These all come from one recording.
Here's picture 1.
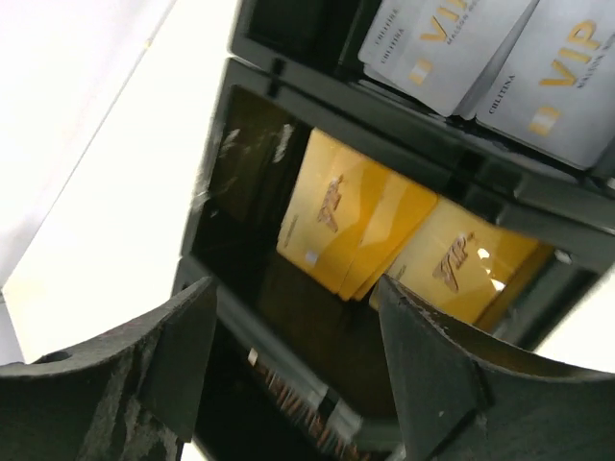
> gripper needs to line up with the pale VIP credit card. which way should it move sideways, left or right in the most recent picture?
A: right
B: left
A
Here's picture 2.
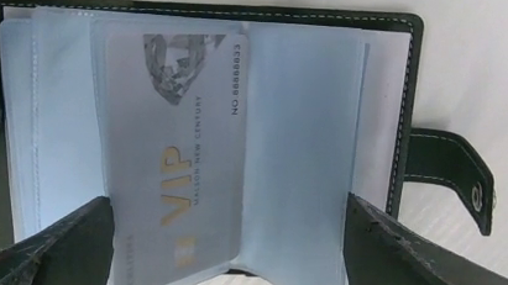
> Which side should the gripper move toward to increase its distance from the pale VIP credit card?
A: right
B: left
A
